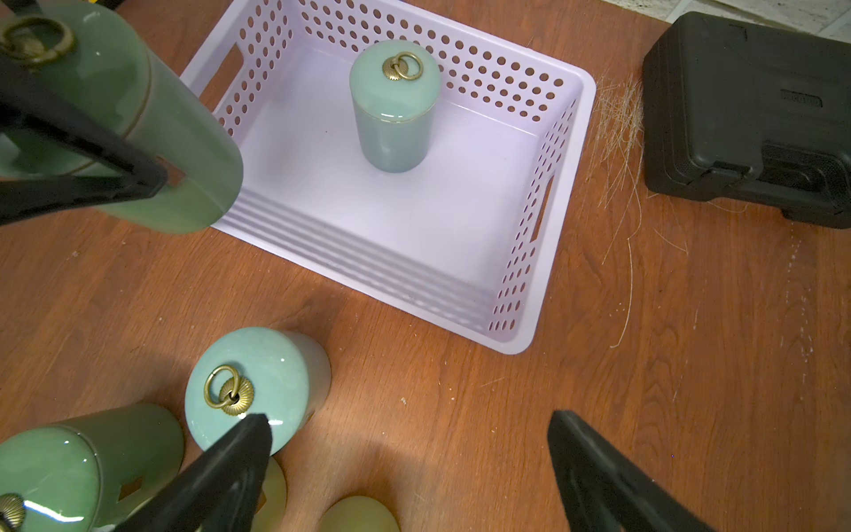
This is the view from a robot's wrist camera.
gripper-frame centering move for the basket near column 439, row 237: Right by 26 millimeters, down by 31 millimeters
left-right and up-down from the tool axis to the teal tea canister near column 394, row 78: Left by 17 millimeters, up by 104 millimeters
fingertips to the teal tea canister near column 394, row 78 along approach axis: 220 millimeters
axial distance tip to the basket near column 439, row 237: 230 millimeters
